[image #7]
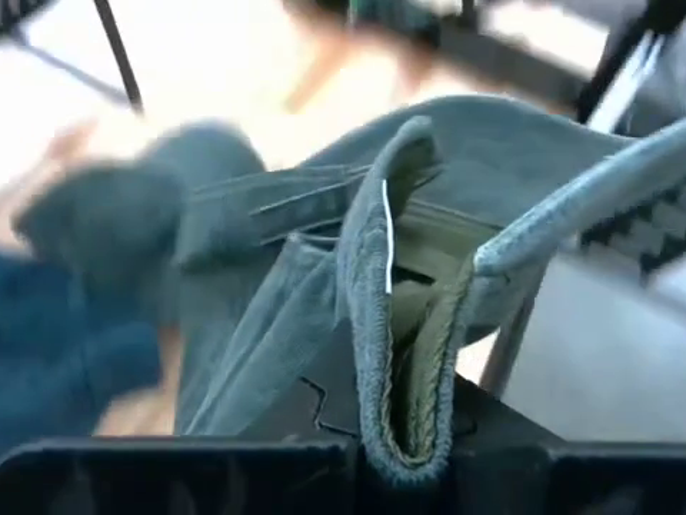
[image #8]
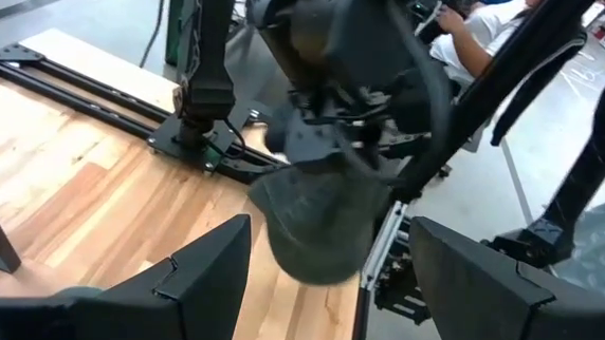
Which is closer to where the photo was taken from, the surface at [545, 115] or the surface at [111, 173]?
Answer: the surface at [111, 173]
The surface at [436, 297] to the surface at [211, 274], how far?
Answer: 0.06 m
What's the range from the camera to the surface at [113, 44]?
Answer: 2.12 m
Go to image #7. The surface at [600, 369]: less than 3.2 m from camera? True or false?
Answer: true
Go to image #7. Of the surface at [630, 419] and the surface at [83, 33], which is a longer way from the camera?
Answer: the surface at [630, 419]
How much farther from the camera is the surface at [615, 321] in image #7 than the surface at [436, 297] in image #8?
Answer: 1.33 m
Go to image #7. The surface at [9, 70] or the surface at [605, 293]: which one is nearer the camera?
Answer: the surface at [9, 70]
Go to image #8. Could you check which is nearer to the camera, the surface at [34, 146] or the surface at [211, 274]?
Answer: the surface at [211, 274]
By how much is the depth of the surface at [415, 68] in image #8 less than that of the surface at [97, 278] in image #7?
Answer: 0.14 m
